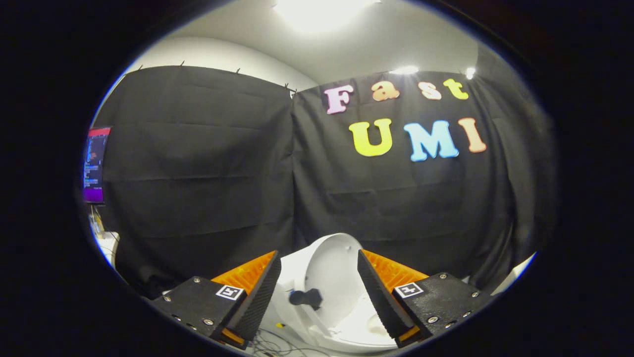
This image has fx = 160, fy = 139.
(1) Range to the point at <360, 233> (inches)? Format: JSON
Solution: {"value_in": 41.3}
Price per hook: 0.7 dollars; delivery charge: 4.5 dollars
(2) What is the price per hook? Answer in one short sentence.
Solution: Each hook costs 0.7 dollars.
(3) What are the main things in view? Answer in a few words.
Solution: Gripper jaws, black curtains, colourful letters, white object, screen
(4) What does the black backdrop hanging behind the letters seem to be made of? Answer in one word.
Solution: Fabric
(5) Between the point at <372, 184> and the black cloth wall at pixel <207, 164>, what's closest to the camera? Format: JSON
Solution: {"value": "black cloth wall at pixel <207, 164>"}
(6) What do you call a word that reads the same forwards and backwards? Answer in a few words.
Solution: A palindrome
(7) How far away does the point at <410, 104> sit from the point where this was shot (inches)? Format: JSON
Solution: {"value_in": 40.9}
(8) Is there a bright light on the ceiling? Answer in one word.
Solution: Yes
